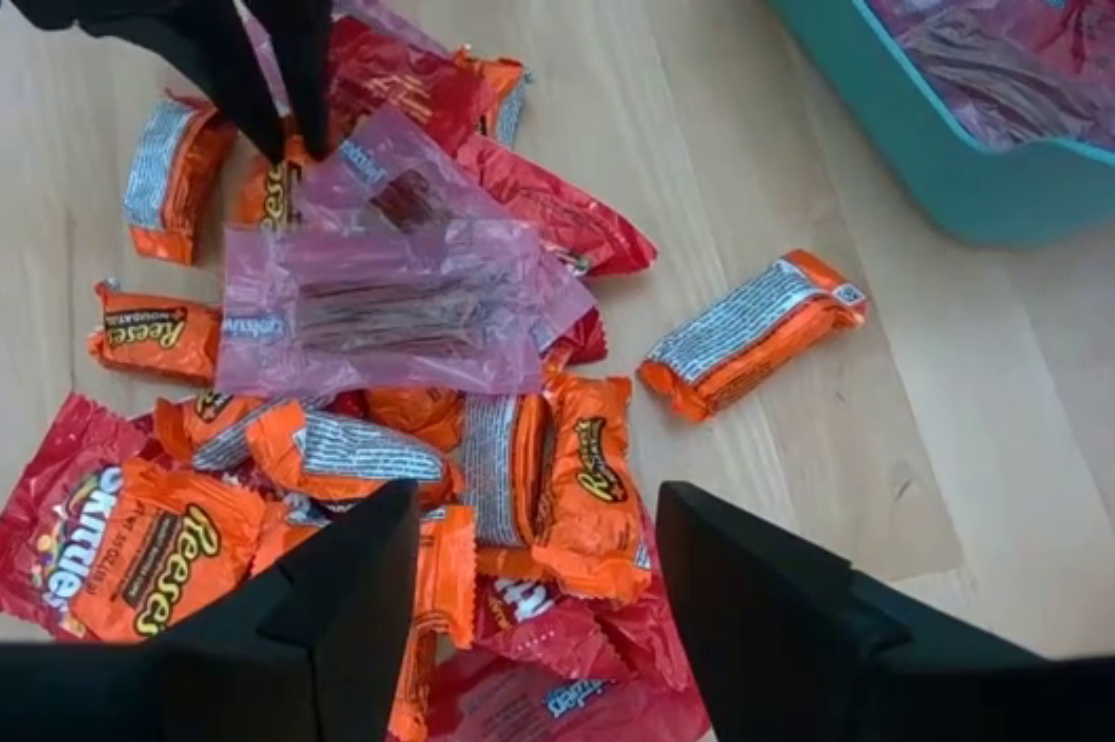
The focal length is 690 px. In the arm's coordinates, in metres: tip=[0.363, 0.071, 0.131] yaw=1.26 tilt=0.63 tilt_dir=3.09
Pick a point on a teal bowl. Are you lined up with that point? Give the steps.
Teal bowl: pixel (1014, 199)
Spot straight below the gripper: (575, 527)
Offset right in the image ≈ 0.132 m
Offset up in the image ≈ 0.095 m
Image right, in the arm's axes = (cos(yaw), sin(yaw)) = (cos(1.26), sin(1.26)) = (0.306, 0.952)
Image up, in the arm's axes = (-sin(yaw), cos(yaw)) = (-0.952, 0.306)
Move = offset right × image right + offset up × image up = 0.132 × (0.306, 0.952) + 0.095 × (-0.952, 0.306) = (-0.050, 0.155) m
New position = tip + move = (0.363, 0.071) + (-0.050, 0.155) = (0.313, 0.226) m
Distance to move = √((-0.050)² + 0.155²) = 0.163 m
Lined up (within 0.02 m)? 0.163 ≥ 0.02, so no
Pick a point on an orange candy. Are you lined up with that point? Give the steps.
Orange candy: pixel (799, 304)
Spot straight below the gripper: (575, 527)
Offset right in the image ≈ 0.075 m
Offset up in the image ≈ 0.073 m
Image right, in the arm's axes = (cos(yaw), sin(yaw)) = (cos(1.26), sin(1.26)) = (0.306, 0.952)
Image up, in the arm's axes = (-sin(yaw), cos(yaw)) = (-0.952, 0.306)
Move = offset right × image right + offset up × image up = 0.075 × (0.306, 0.952) + 0.073 × (-0.952, 0.306) = (-0.047, 0.094) m
New position = tip + move = (0.363, 0.071) + (-0.047, 0.094) = (0.316, 0.165) m
Distance to move = √((-0.047)² + 0.094²) = 0.105 m
Lined up (within 0.02 m)? 0.105 ≥ 0.02, so no
